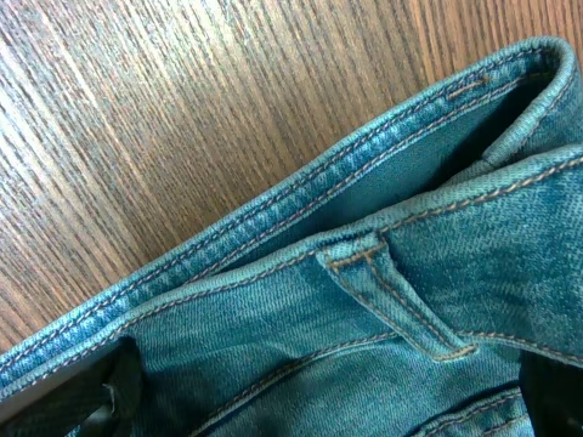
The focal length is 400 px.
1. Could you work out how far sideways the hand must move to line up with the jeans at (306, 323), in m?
0.006 m left.
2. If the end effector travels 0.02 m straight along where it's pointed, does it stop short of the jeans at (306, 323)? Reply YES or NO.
NO.
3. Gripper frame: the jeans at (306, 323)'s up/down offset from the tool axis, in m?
0.004 m up.
